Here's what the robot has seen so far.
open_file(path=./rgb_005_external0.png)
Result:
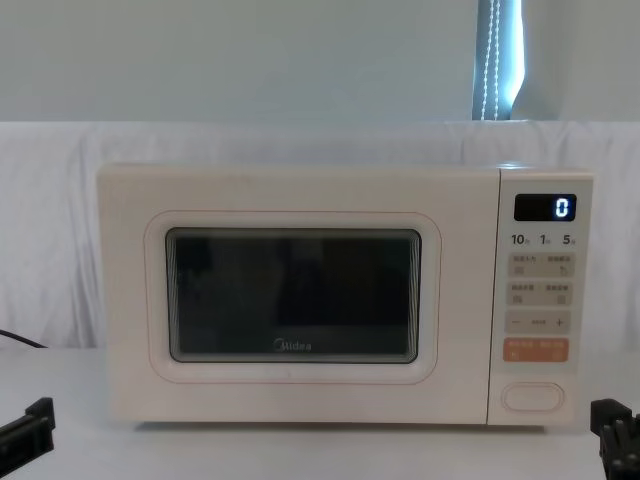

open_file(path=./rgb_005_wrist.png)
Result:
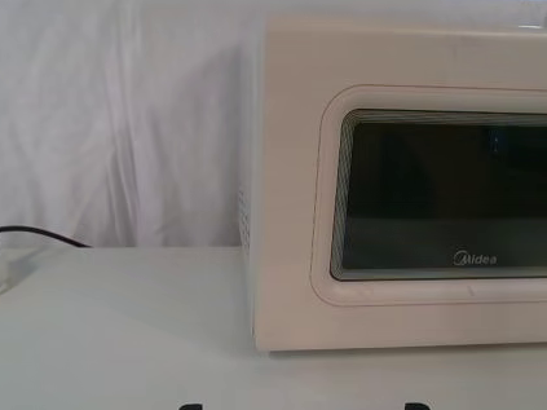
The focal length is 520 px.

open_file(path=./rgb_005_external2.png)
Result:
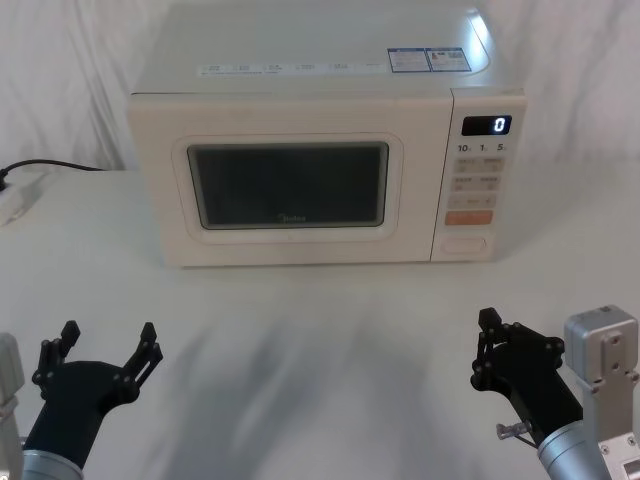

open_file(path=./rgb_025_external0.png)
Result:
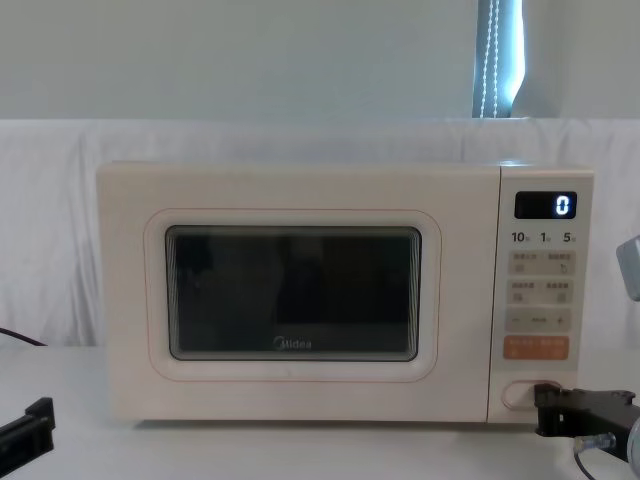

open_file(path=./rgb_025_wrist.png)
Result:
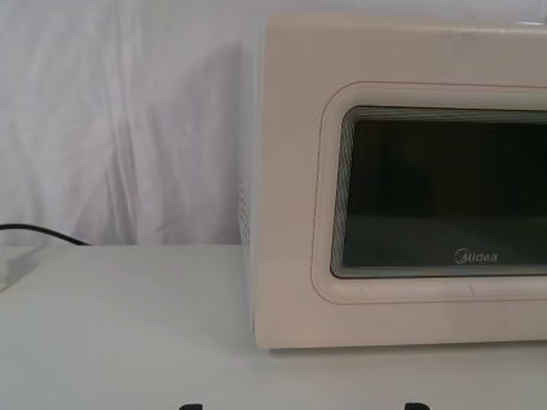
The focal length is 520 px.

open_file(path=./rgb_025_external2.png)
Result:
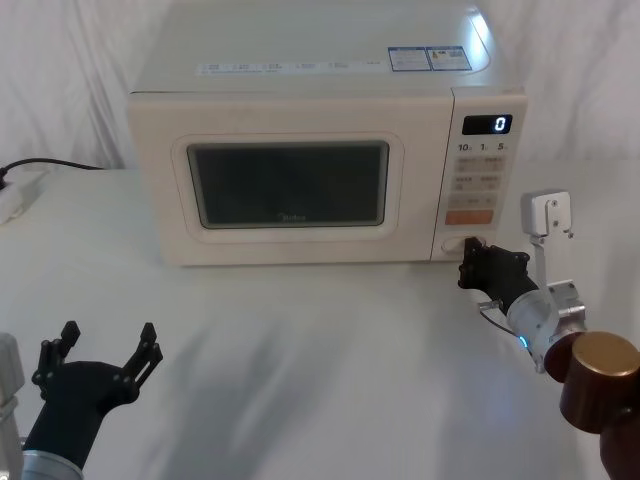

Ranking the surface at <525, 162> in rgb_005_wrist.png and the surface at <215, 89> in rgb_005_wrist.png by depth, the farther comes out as the surface at <215, 89> in rgb_005_wrist.png.
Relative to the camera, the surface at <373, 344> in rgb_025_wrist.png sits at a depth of 39.0 cm.
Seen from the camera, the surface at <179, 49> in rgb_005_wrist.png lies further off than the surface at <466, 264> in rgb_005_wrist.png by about 24.4 cm.
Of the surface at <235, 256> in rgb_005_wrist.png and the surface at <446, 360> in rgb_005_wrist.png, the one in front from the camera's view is the surface at <446, 360> in rgb_005_wrist.png.
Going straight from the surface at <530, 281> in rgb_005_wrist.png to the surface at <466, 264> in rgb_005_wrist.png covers 5.8 cm.
